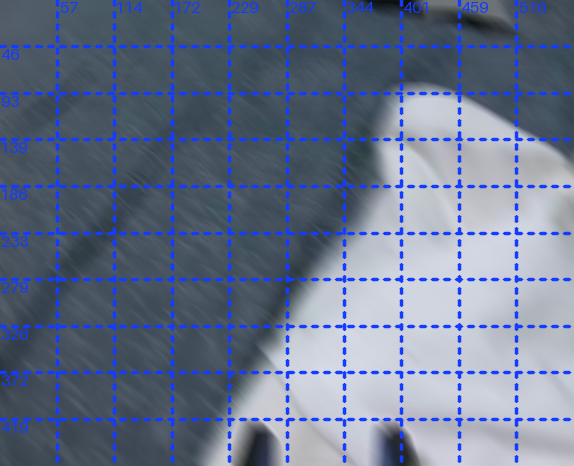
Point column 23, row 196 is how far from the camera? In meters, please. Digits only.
0.282
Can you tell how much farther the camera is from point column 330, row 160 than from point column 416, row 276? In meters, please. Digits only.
0.095
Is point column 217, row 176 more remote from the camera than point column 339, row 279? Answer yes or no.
yes
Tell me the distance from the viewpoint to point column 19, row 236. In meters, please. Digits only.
0.260
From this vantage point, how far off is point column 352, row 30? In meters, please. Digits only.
0.350
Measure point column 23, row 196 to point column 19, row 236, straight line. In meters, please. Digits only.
0.036
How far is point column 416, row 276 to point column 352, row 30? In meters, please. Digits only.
0.256
